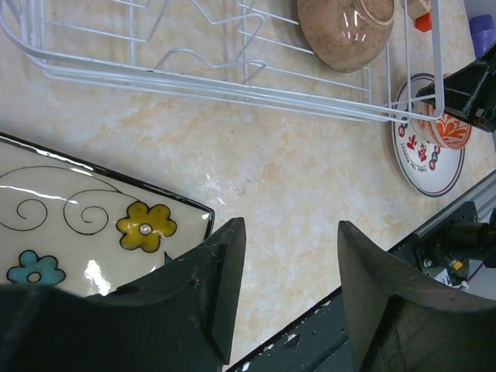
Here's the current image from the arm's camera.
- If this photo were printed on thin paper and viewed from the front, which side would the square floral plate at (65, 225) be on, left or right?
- Left
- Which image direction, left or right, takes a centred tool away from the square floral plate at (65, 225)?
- Right
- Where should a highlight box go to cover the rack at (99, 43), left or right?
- Left
